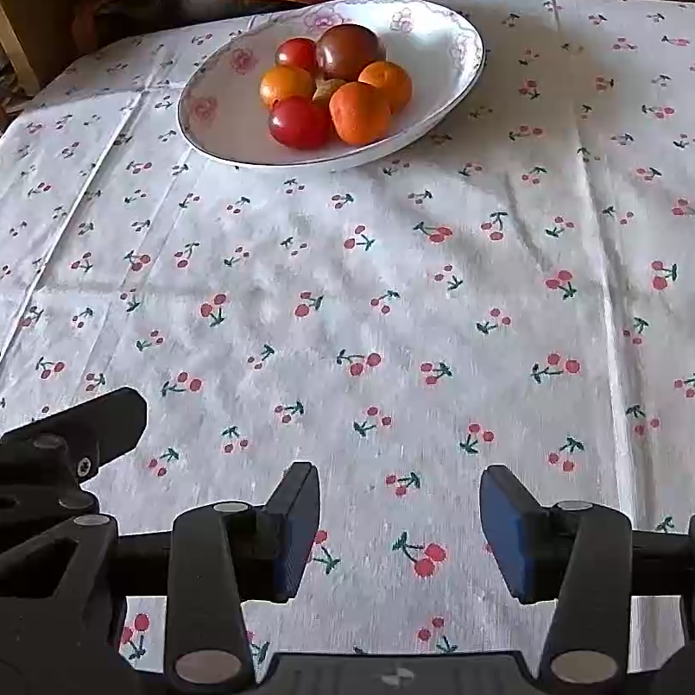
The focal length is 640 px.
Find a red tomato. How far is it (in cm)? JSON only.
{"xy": [300, 122], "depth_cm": 33.3}
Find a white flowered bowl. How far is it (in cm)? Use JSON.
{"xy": [223, 118], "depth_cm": 37.0}
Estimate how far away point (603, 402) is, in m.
0.23
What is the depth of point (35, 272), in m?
0.33
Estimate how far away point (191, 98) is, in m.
0.36
